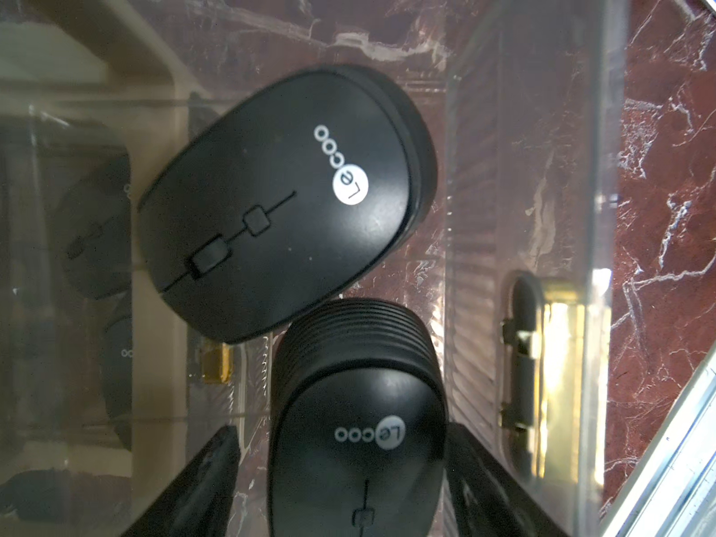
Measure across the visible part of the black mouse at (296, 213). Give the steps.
True size ~ 5.5 cm
Edges: (226, 114), (348, 285)
Apparent size = sqrt((348 - 226)**2 + (285 - 114)**2) = 210 px
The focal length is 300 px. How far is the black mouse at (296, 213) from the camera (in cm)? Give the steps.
Distance = focal length * true size / apparent size = 300 * 5.5 / 210 = 7.9 cm
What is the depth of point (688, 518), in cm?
27.7
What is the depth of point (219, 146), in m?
0.084
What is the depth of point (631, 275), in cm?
26.5
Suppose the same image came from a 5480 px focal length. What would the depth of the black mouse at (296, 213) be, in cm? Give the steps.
Distance = focal length * true size / apparent size = 5480 * 5.5 / 210 = 143.5 cm
